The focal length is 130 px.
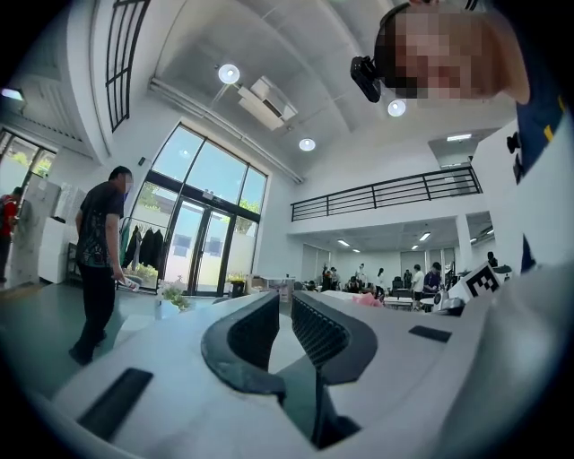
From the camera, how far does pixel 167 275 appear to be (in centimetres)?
242.7

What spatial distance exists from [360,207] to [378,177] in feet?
3.408

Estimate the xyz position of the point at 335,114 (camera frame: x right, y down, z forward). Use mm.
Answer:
(1664, -3662, 3527)

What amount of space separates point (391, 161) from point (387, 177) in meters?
0.587

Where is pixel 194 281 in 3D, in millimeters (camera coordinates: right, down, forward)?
(-2283, 1415, 2882)

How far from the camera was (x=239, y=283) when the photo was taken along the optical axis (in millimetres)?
3517

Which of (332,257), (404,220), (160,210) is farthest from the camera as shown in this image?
(332,257)

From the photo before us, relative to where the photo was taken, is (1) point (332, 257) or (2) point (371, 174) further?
(1) point (332, 257)

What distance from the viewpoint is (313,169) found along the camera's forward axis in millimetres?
5290

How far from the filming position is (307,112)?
3588 millimetres

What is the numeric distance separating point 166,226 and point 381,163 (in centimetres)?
603.6

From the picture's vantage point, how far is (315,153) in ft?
17.187

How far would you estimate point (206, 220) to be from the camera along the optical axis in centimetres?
334.5

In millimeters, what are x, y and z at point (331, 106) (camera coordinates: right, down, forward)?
(1447, -3745, 3276)

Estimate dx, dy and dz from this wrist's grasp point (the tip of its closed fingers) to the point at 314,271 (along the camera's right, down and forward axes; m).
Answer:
(1.343, 2.046, 5.869)

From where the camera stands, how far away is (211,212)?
3467mm

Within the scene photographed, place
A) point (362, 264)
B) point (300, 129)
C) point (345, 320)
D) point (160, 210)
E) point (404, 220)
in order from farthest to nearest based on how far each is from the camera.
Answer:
point (362, 264)
point (300, 129)
point (404, 220)
point (160, 210)
point (345, 320)

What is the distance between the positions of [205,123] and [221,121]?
0.467 meters

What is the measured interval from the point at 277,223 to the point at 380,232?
344.9 cm

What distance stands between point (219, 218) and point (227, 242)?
73.2 cm

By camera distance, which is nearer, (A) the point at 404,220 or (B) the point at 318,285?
(A) the point at 404,220

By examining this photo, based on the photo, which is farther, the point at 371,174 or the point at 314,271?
the point at 314,271

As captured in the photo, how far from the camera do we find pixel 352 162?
4122 millimetres

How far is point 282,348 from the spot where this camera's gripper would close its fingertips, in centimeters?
77.9

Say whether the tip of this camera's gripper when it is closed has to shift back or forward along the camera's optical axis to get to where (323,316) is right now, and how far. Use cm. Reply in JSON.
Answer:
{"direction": "back", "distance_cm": 3.8}

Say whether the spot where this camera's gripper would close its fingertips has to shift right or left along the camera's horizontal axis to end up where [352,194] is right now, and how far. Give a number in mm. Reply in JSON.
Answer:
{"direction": "right", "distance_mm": 2090}

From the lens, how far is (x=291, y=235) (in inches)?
206.95
